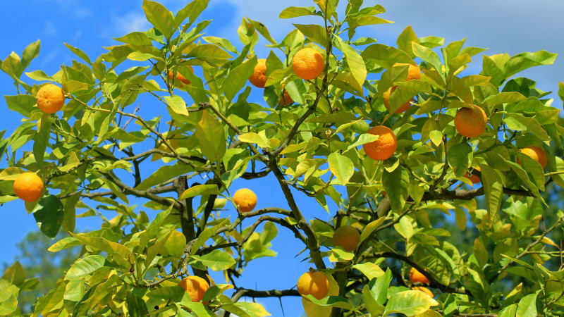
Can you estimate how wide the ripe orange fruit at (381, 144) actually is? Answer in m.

0.06 meters

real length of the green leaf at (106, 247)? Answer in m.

0.11 meters

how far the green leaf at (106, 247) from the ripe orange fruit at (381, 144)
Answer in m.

0.51 meters

